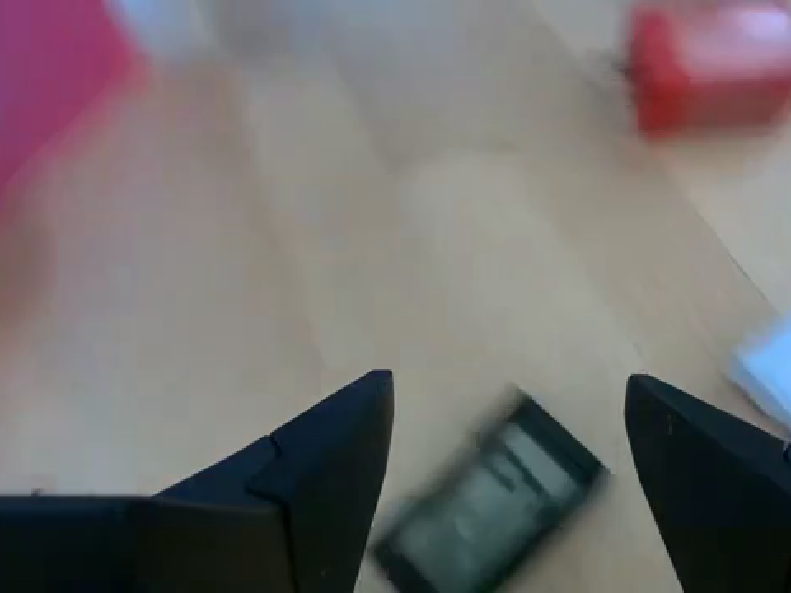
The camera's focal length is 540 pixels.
Prompt: need to line up on the black block at column 491, row 506, how much each way
Response: 0.0in left and 1.9in down to line up with the black block at column 491, row 506.

Prompt: Along the gripper's pointing direction, would the black block at column 491, row 506 lie beyond a 2in advance?
Response: No

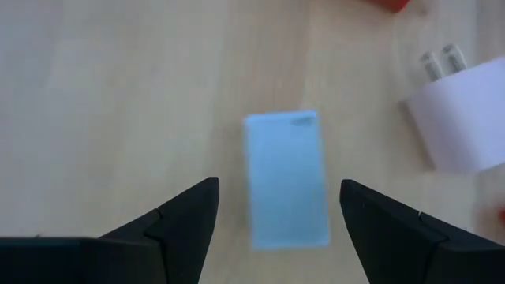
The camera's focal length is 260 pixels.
Prompt: need to line up on the pale blue block at column 287, row 177, how much each way
Response: 0.2in right and 0.0in up to line up with the pale blue block at column 287, row 177.

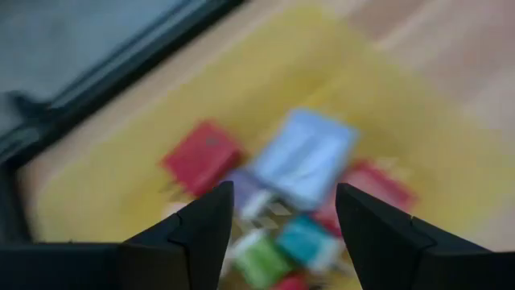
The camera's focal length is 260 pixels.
Prompt: need to line up on the teal block at column 305, row 238, how much each way
Response: 0.8in right and 2.4in down to line up with the teal block at column 305, row 238.

